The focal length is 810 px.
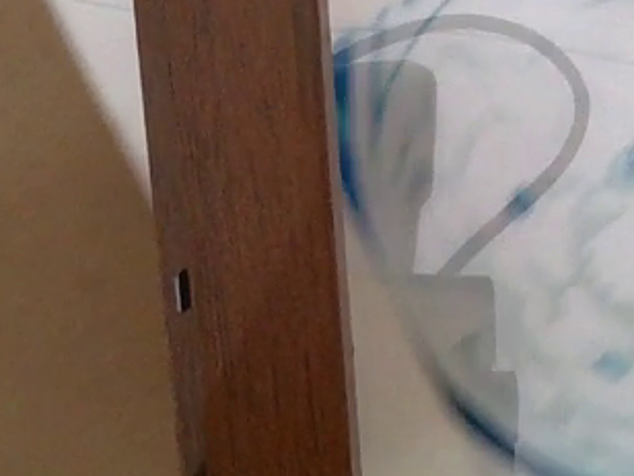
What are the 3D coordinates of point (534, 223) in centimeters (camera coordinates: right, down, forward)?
(3.2, -0.2, 12.0)

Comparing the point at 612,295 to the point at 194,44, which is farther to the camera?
the point at 612,295

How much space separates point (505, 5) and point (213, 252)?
0.062 m

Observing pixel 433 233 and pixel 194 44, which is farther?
pixel 433 233

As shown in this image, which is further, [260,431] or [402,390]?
[402,390]

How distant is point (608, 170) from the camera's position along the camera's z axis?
119 millimetres

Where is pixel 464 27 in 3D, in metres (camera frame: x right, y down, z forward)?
(0.021, -0.030, 0.117)

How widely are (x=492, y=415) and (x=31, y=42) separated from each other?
89 mm

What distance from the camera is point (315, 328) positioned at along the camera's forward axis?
0.263 feet

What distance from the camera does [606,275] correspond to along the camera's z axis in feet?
0.396

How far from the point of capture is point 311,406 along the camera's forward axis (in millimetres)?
81

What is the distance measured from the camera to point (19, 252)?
12.2cm

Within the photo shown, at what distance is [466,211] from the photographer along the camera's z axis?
4.71 inches

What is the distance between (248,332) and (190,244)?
1.1 cm

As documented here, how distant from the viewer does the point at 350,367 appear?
86 mm

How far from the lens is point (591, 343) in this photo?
0.122 metres

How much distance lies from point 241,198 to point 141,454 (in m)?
0.062

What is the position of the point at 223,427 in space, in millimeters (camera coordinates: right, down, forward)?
(-10, 19, 82)

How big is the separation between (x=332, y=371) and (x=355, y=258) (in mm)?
42

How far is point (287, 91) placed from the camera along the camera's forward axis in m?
0.078
